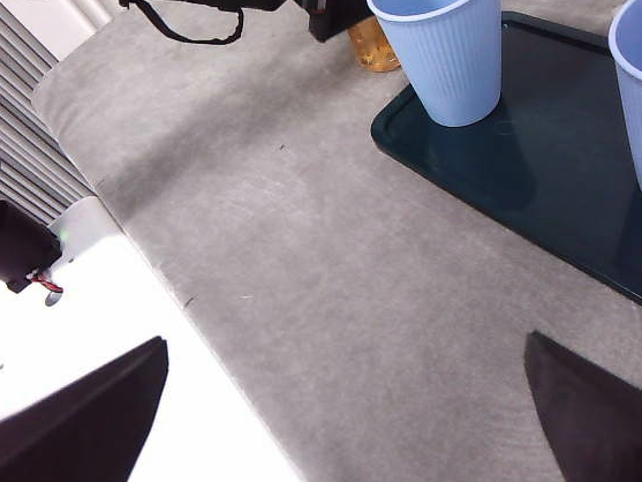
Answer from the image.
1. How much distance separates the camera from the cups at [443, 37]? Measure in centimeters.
Depth: 30.6 centimeters.
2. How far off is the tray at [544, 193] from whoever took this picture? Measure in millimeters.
Roughly 323 millimeters from the viewpoint.
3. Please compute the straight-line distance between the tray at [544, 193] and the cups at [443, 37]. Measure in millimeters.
About 116 millimeters, straight-line.
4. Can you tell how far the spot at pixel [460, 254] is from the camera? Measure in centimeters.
About 32.9 centimeters from the camera.
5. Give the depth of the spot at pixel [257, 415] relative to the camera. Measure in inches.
13.0 inches.
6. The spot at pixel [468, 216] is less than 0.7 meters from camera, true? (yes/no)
Yes.
